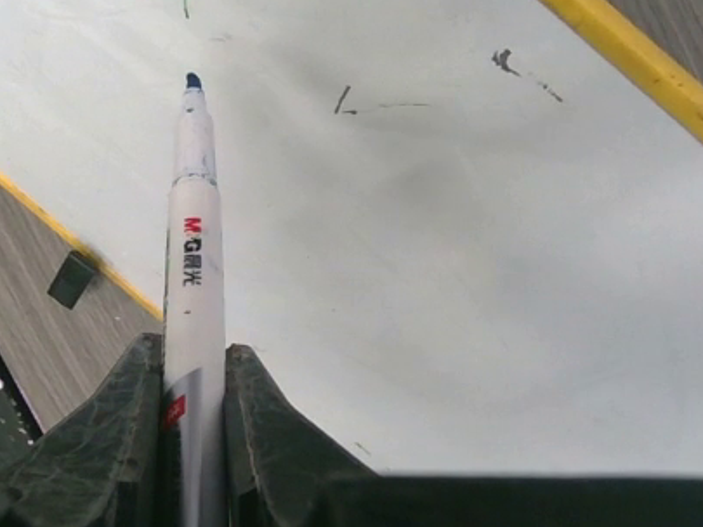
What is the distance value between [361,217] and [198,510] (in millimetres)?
124

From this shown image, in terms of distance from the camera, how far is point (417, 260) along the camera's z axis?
0.691ft

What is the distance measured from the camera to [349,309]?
0.241 metres

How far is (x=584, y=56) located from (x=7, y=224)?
255mm

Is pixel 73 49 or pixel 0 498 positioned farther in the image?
pixel 73 49

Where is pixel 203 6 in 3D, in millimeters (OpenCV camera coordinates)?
(-37, -64, 184)

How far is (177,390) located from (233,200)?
12.9 cm

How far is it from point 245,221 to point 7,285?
0.478ft

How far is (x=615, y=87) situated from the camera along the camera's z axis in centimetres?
14.8

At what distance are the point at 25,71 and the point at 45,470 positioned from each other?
7.60 inches

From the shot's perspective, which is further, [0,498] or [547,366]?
[547,366]

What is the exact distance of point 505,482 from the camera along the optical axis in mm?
37

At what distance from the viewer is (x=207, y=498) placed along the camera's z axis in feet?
0.325

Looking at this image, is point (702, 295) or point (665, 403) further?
point (665, 403)

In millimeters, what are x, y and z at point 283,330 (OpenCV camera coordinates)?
(-25, 24, 268)

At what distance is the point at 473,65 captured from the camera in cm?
16.0

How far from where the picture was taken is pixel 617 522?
0.119 feet

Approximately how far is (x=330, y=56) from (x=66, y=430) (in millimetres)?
115

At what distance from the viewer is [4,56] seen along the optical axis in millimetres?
231

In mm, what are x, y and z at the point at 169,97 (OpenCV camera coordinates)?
(-53, -49, 215)

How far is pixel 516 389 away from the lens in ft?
0.737

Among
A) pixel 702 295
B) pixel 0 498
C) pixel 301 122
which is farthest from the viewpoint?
pixel 301 122

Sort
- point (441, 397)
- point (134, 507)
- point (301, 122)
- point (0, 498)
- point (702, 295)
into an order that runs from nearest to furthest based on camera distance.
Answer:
point (0, 498) < point (134, 507) < point (702, 295) < point (301, 122) < point (441, 397)
